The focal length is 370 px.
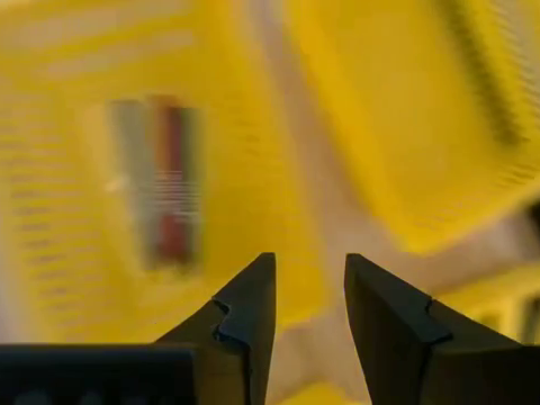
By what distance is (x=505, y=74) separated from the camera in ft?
0.637

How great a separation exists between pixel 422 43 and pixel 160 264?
0.193m

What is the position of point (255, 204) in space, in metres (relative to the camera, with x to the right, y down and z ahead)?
(-0.007, 0.001, 0.199)

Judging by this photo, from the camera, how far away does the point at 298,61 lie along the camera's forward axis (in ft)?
0.672

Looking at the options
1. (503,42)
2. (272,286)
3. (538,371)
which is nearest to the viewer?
(538,371)

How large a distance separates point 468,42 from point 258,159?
137 millimetres

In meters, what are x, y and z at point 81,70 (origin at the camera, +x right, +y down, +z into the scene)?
(-0.098, -0.069, 0.193)

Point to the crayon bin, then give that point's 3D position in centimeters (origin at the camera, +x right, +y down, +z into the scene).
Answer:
(91, 179), at (-9.2, -1.2, 19.2)

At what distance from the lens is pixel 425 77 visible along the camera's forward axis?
0.210 metres

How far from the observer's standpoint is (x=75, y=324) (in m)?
0.190

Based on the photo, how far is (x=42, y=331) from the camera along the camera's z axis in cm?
19.0

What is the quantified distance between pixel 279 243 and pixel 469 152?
0.404 ft

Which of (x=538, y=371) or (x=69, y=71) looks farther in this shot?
(x=69, y=71)

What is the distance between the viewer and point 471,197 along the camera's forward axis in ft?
0.595

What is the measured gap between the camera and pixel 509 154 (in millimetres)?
205

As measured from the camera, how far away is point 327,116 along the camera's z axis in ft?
0.651

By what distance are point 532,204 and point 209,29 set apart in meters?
0.215

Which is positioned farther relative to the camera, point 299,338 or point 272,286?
point 299,338
